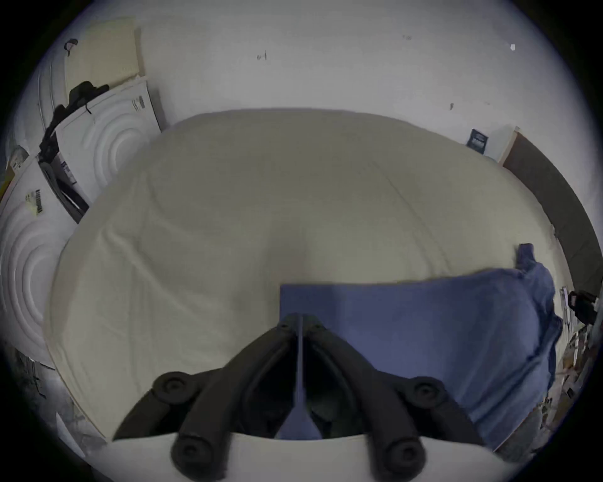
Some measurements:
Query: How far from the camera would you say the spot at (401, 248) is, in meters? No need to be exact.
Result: The camera is 0.20 m from the spot at (401, 248).
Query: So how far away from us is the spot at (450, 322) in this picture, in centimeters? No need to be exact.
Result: It's 14 cm away.
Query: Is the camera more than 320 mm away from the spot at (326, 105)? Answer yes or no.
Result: Yes.
